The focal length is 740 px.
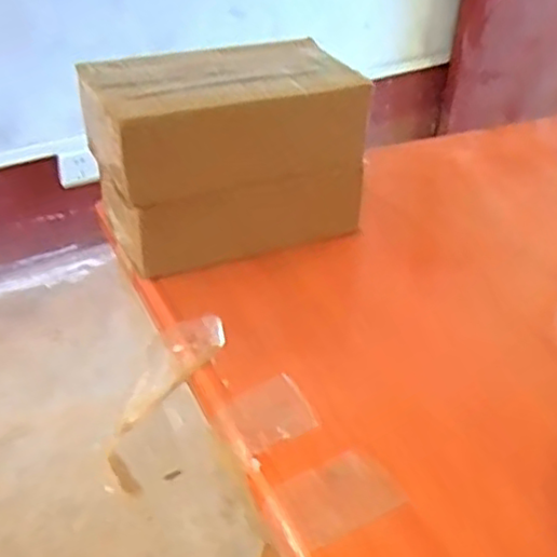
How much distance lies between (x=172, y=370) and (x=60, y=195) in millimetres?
1330

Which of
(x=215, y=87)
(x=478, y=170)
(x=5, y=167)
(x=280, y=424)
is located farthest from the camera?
(x=5, y=167)

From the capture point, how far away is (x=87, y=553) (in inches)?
46.67

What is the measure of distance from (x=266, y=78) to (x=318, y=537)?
0.35 meters

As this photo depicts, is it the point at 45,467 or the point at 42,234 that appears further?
the point at 42,234

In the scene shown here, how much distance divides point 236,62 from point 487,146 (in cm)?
33.1

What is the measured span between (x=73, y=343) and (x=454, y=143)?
1017mm

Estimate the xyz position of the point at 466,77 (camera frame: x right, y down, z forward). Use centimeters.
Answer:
(54.0, -57.2, 211.8)

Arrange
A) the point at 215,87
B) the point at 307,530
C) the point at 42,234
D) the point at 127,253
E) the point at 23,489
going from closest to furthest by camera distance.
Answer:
the point at 307,530, the point at 215,87, the point at 127,253, the point at 23,489, the point at 42,234

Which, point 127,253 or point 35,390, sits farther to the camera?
point 35,390

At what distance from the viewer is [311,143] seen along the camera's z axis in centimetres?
58.8

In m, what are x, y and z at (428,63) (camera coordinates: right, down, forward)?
(0.425, -0.606, 2.106)

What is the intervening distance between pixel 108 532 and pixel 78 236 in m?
0.88

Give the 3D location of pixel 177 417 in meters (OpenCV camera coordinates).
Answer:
(-0.177, 0.247, 1.303)

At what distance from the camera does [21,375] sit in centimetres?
150.7

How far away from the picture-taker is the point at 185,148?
547 mm

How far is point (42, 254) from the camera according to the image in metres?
1.87

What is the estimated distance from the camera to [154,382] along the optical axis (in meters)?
0.55

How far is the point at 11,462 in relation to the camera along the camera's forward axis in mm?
1328

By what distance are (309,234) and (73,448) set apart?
2.836 ft

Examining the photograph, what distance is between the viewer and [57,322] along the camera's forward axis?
1638 mm

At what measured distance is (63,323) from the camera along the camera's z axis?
163.3 centimetres

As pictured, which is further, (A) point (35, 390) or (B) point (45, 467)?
(A) point (35, 390)
